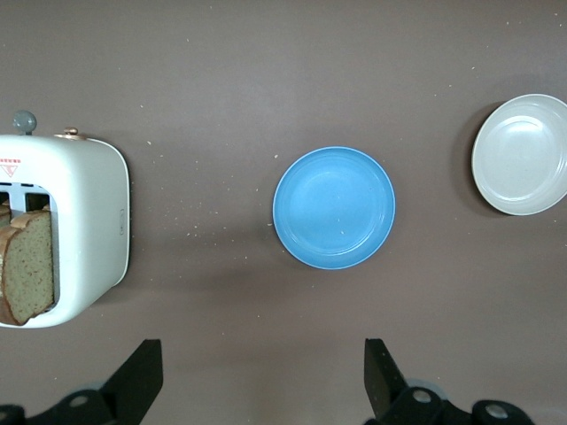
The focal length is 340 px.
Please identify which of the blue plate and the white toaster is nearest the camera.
white toaster
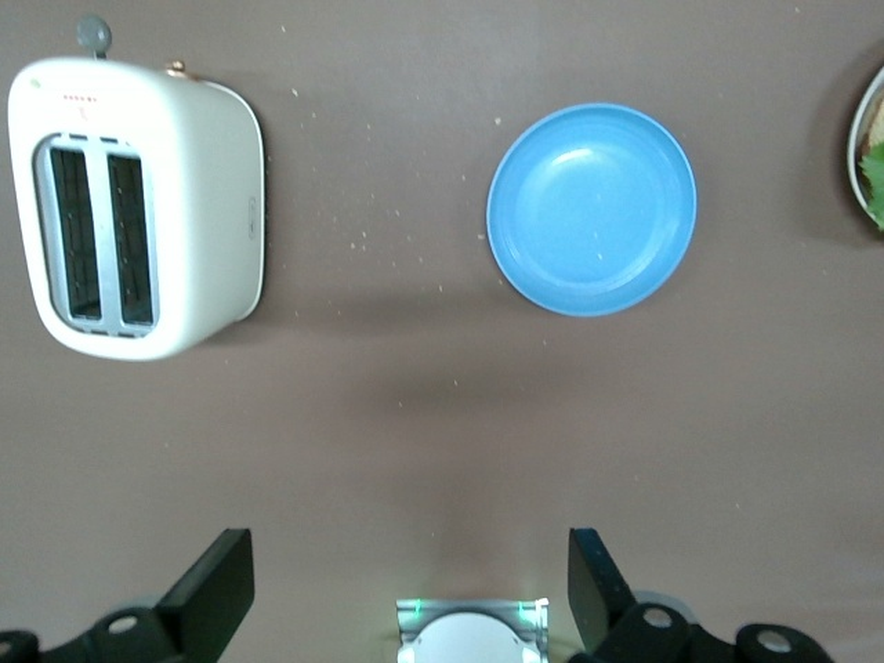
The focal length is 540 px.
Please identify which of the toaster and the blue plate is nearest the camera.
toaster
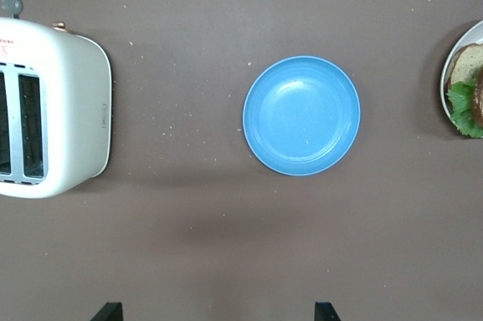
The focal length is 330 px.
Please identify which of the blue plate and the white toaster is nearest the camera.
white toaster
